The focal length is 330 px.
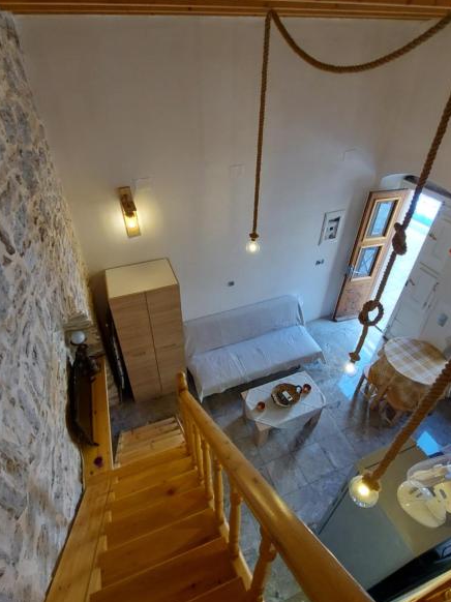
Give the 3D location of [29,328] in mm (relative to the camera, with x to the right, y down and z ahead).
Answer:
(-938, 122, 1579)

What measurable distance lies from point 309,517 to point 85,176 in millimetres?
4069

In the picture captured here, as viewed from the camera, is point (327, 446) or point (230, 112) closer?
point (230, 112)

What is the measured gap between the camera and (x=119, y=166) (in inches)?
124

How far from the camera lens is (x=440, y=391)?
110 cm

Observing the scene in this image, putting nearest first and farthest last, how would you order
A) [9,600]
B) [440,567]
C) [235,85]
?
[9,600] → [440,567] → [235,85]

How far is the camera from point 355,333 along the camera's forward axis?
5.52 m

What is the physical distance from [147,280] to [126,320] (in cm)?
48

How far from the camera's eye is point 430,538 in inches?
89.6

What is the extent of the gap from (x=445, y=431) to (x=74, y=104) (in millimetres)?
5399

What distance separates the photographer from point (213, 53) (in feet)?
9.35

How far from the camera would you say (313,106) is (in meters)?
3.49

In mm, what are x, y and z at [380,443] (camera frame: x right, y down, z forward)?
(1871, 1697, 4173)

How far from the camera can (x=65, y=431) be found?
2042 millimetres

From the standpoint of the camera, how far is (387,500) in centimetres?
241

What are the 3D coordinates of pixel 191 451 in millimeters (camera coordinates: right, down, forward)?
(-243, 1059, 2444)

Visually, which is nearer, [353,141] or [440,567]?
[440,567]

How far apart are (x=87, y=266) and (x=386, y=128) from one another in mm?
3968

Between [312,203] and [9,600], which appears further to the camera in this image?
[312,203]

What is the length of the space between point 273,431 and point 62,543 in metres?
2.93

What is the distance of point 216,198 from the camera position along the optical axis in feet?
12.3

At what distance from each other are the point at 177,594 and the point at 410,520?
1.68 m

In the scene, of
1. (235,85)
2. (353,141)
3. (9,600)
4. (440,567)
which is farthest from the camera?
(353,141)
